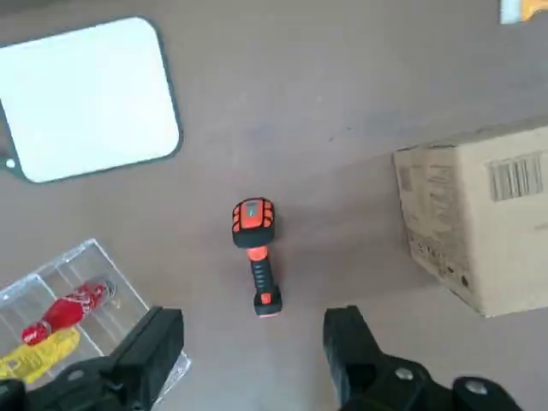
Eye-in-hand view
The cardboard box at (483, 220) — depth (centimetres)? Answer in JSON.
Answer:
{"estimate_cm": 36.2}
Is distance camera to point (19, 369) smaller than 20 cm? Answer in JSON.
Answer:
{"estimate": false}
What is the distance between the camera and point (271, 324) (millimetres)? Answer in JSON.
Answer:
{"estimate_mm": 639}
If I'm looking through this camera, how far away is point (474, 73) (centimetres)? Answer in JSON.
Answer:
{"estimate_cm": 55.5}
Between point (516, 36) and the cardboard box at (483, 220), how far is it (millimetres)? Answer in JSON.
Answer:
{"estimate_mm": 389}
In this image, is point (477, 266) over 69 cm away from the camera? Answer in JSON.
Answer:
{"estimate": false}
